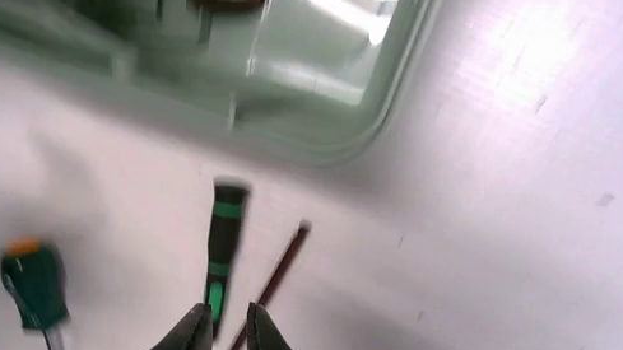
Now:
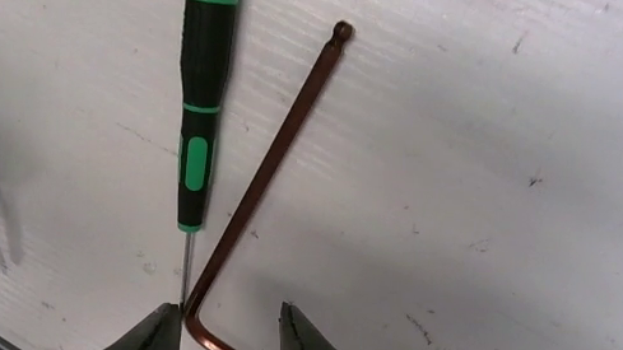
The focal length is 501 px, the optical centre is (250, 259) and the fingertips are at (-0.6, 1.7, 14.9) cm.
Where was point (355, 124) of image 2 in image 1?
[314, 278]
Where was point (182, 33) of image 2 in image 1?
[210, 226]
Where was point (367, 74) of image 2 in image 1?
[320, 250]
